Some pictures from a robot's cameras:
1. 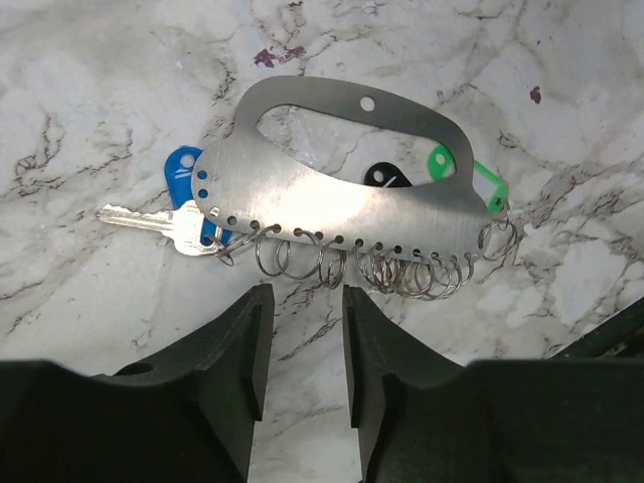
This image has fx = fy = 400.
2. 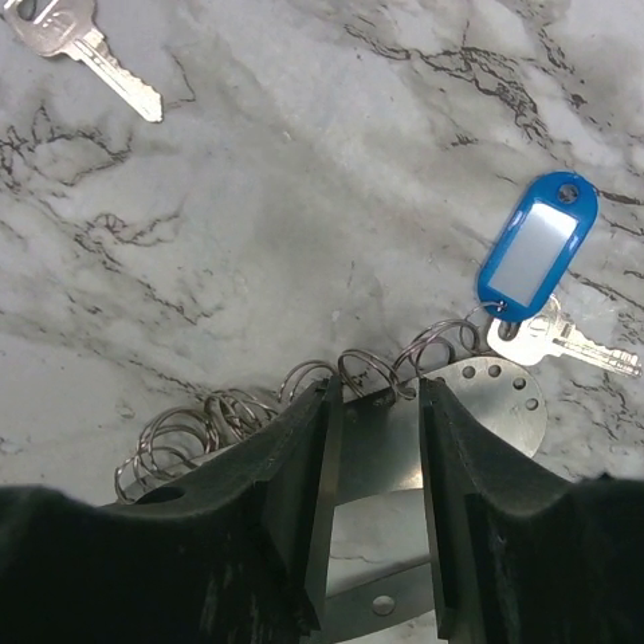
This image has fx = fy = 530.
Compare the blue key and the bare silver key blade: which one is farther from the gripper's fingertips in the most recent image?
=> the bare silver key blade
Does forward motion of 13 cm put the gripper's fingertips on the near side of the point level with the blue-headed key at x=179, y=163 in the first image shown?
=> no
